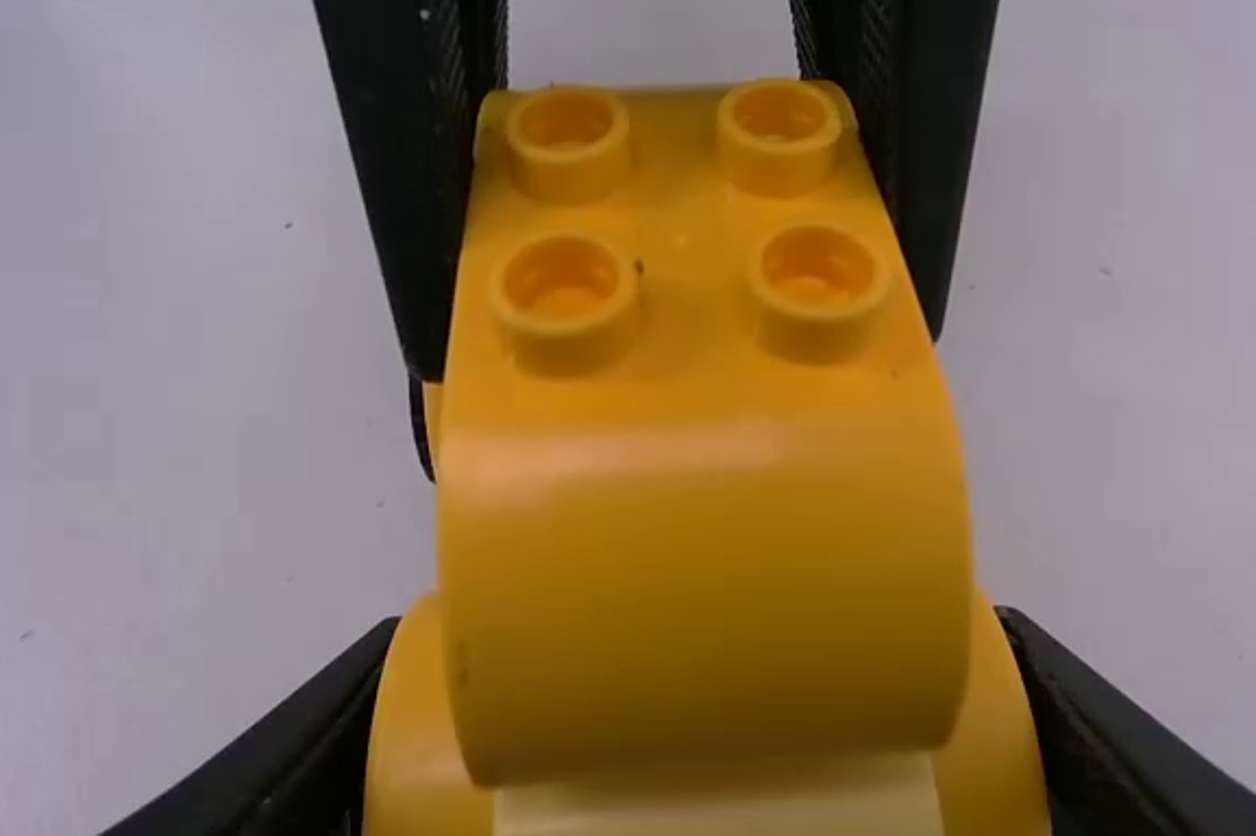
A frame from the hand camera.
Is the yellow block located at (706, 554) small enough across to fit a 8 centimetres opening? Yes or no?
Yes
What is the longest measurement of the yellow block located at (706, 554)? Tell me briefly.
The longest visible dimension of the yellow block located at (706, 554) is 5.4 centimetres.
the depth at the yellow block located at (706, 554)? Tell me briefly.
The yellow block located at (706, 554) appears at a camera distance of 5.4 centimetres.
